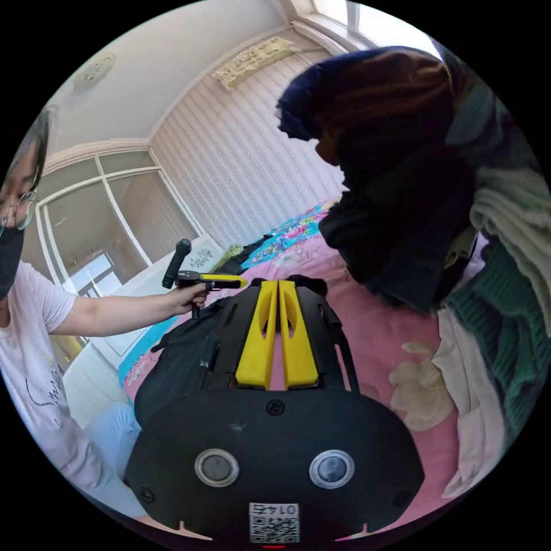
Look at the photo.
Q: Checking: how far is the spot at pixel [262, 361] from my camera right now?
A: The z-distance from the camera to the spot at pixel [262, 361] is 6.5 cm.
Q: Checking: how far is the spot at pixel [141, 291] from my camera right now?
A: The z-distance from the camera to the spot at pixel [141, 291] is 114.5 cm.
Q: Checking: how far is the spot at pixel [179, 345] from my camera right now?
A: The z-distance from the camera to the spot at pixel [179, 345] is 48.5 cm.
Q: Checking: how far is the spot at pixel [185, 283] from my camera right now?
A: The z-distance from the camera to the spot at pixel [185, 283] is 37.3 cm.
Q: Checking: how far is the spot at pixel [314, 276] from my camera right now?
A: The z-distance from the camera to the spot at pixel [314, 276] is 40.0 cm.
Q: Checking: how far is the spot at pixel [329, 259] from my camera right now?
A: The z-distance from the camera to the spot at pixel [329, 259] is 41.4 cm.
